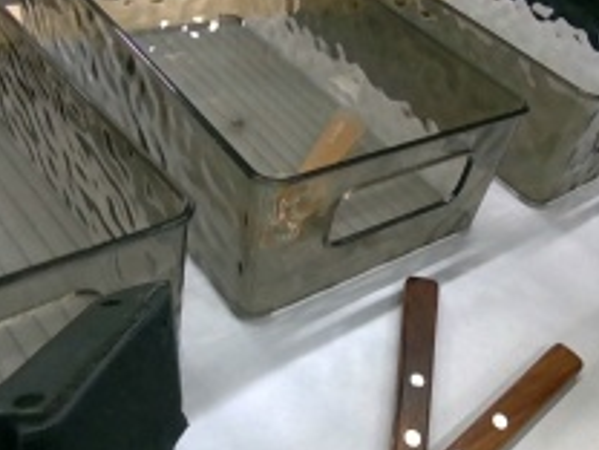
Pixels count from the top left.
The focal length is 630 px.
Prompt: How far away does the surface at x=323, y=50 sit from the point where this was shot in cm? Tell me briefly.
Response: Roughly 40.9 cm.

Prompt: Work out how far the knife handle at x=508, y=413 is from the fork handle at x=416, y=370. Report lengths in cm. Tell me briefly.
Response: It comes to 4.0 cm.

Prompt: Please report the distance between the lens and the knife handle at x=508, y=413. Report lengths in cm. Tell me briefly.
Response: The camera is 23.8 cm from the knife handle at x=508, y=413.

